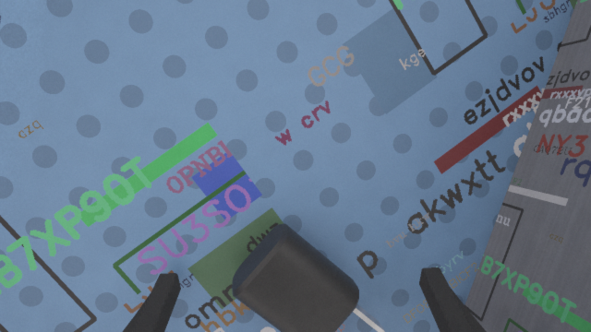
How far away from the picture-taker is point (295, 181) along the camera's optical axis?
111mm

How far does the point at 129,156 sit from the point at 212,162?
0.079 ft

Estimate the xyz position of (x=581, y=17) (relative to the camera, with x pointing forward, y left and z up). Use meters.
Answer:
(0.112, -0.093, 0.048)

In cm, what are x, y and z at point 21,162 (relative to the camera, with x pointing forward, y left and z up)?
(9.9, 7.8, 0.1)

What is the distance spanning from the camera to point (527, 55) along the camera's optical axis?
0.117 meters

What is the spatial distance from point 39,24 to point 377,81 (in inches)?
3.88

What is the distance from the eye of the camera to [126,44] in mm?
99

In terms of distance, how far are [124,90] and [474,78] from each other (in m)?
0.111

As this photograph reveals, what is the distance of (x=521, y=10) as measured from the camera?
115 millimetres

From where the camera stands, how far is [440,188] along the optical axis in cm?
11.8

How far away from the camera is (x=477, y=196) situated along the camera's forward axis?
0.397 feet

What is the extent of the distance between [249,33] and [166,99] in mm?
31

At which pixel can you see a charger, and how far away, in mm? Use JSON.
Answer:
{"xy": [296, 286], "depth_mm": 97}

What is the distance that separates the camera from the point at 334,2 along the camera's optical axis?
0.106 metres

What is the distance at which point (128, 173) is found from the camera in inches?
4.06
